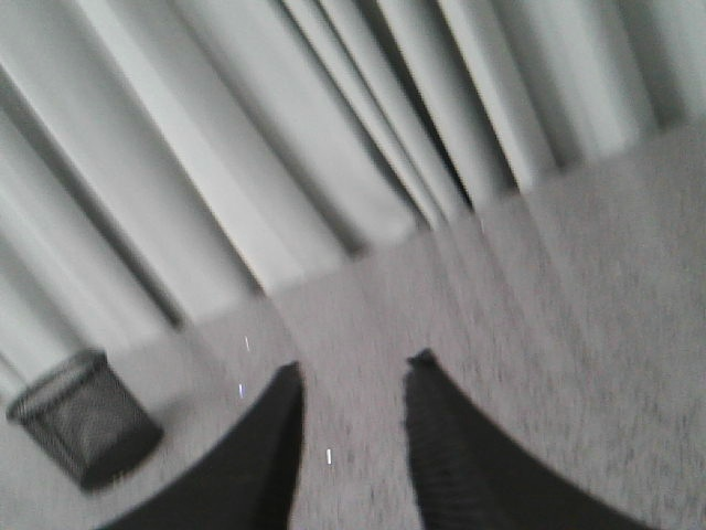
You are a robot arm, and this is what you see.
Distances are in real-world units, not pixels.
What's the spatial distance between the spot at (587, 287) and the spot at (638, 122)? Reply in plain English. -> Best guess: 30.6 cm.
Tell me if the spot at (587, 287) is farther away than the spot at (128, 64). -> No
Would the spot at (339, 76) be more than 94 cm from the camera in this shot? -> No
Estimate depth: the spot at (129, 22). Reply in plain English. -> Estimated at 59.8 cm.
